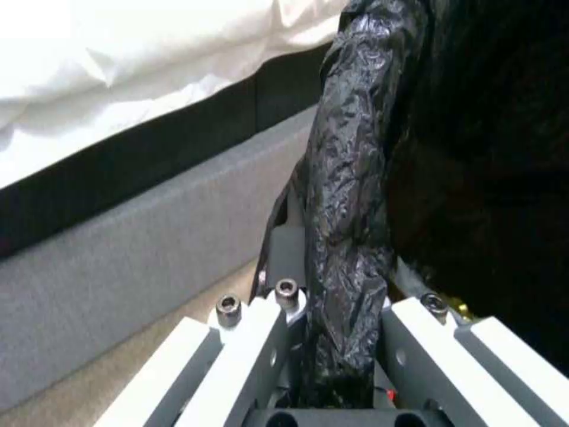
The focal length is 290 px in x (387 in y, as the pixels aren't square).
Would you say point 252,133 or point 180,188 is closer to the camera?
point 180,188

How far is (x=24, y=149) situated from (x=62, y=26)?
0.263 ft

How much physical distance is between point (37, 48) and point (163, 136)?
168 mm

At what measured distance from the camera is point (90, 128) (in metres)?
0.28

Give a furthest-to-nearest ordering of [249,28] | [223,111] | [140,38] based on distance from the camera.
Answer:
[223,111]
[249,28]
[140,38]

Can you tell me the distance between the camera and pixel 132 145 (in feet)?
1.17

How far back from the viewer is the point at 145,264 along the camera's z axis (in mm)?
428

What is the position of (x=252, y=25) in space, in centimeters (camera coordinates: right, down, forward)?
(-4.3, -18.1, 36.8)

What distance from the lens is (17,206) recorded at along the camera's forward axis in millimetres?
292

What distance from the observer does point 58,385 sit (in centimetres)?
41.1

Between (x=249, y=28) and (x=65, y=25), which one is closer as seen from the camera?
(x=65, y=25)

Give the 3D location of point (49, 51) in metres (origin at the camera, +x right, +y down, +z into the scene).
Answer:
(-0.184, -0.095, 0.224)

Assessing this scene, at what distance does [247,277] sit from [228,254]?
5.5 cm

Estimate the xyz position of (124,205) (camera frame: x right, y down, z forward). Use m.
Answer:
(-0.213, -0.009, 0.380)

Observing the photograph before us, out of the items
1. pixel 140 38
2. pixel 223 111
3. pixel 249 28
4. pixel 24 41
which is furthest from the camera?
pixel 223 111

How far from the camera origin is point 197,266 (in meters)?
0.50

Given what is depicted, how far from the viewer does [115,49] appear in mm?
263

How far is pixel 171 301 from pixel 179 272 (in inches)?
1.78

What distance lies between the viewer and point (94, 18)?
0.24 m

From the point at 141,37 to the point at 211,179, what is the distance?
19.8cm

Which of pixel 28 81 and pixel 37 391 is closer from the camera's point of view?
pixel 28 81

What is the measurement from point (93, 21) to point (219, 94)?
7.58 inches

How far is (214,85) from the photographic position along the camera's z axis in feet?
1.23
